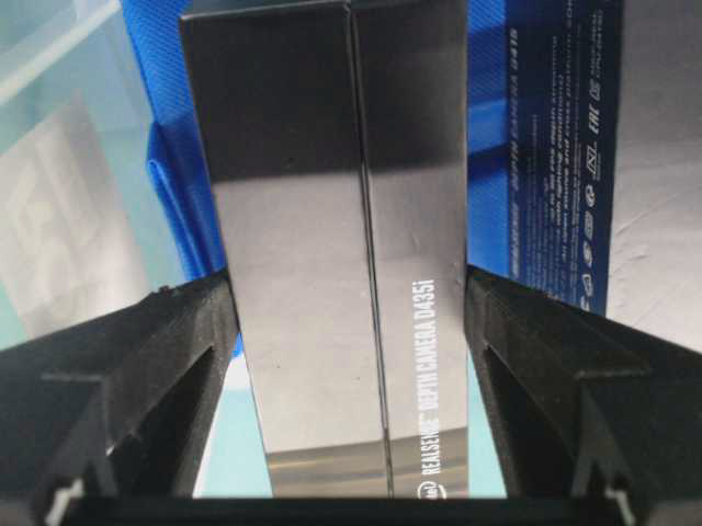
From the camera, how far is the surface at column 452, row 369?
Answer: Roughly 6.6 in from the viewpoint.
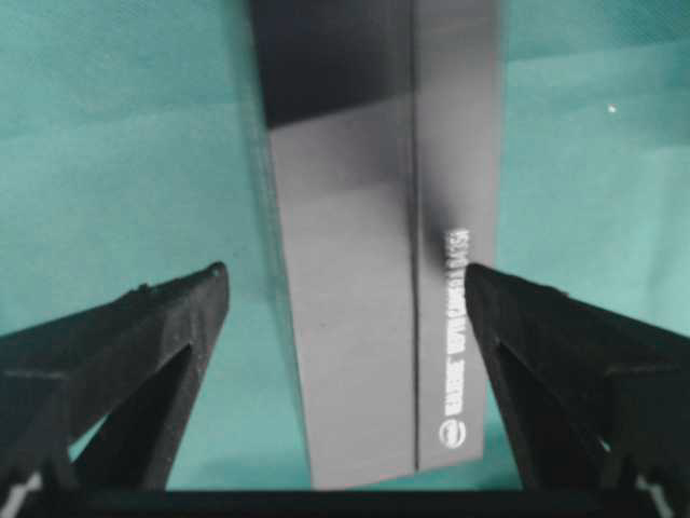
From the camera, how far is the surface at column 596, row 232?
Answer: Roughly 10.9 in from the viewpoint.
